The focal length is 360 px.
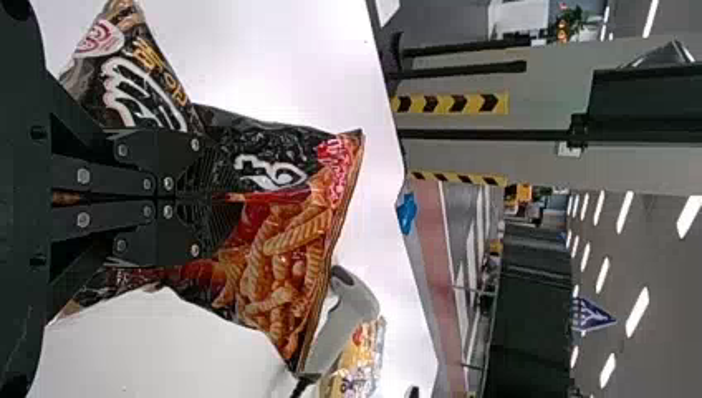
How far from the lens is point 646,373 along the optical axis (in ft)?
16.643

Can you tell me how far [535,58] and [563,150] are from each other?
0.720 m

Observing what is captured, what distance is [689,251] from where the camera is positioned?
4390 millimetres

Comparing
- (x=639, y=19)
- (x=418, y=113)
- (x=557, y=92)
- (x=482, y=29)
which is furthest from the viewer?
(x=639, y=19)

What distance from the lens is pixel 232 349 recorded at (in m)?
0.428

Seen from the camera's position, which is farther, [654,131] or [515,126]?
[515,126]

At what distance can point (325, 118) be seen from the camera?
493mm

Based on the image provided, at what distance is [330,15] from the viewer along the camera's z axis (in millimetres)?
478

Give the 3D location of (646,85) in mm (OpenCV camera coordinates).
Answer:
(1085, -411, 1307)

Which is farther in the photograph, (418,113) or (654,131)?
(418,113)

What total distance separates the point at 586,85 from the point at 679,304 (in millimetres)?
4114

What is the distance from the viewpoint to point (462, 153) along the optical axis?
2.621 meters

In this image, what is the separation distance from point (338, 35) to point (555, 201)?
12200mm

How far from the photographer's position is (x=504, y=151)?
247.5 centimetres

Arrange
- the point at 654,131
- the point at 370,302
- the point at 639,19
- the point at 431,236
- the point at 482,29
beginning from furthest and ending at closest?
1. the point at 639,19
2. the point at 482,29
3. the point at 431,236
4. the point at 654,131
5. the point at 370,302

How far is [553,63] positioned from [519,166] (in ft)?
2.371

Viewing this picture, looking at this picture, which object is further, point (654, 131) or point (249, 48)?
point (654, 131)

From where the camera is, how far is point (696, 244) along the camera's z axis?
426.7 cm

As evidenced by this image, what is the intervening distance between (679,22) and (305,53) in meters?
7.096

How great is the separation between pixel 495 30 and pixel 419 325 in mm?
6936

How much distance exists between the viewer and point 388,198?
0.723 metres

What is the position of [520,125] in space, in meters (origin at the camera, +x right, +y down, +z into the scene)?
(1.094, -0.465, 2.308)

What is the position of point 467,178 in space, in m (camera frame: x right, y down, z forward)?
(0.887, -0.145, 2.734)
